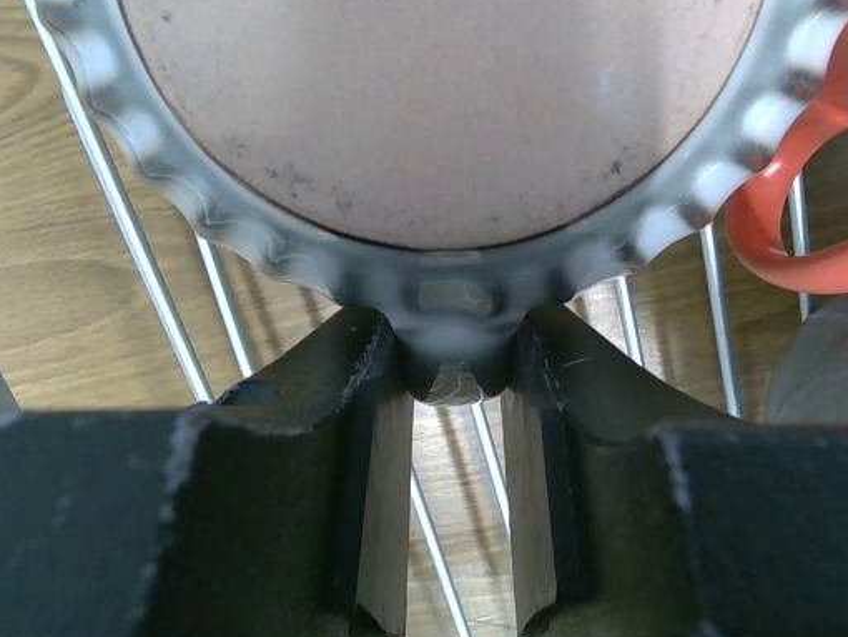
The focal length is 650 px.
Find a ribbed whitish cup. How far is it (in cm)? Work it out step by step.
Pixel: (433, 40)
Edges: (92, 110), (802, 110)
Size in the image = 802 - 92 = 710 px
Real size: about 9.4 cm
Depth = focal length * real size / size in the image = 650 * 9.4 / 710 = 8.6 cm
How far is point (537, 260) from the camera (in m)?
0.095
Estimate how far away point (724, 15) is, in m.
0.081
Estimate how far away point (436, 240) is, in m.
0.095
